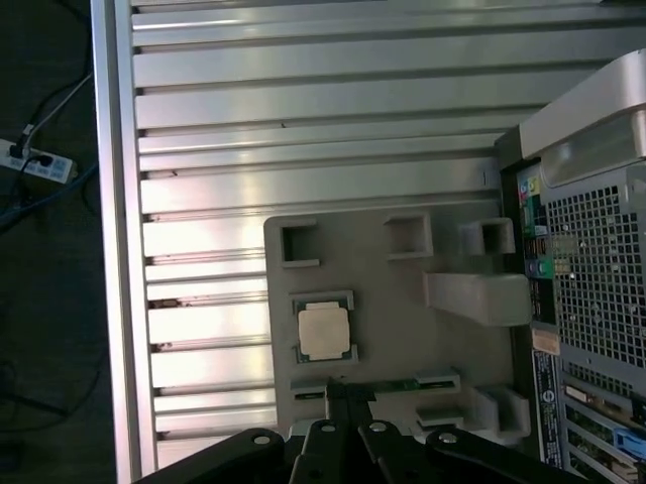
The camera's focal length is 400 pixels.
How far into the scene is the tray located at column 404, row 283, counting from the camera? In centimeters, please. 36 centimeters
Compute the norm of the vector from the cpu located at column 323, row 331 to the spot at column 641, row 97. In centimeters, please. 26 centimeters
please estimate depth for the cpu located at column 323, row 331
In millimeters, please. 344 millimeters
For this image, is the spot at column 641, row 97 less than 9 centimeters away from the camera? no
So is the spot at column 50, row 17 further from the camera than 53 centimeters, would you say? yes
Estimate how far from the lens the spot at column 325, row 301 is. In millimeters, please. 349 millimeters
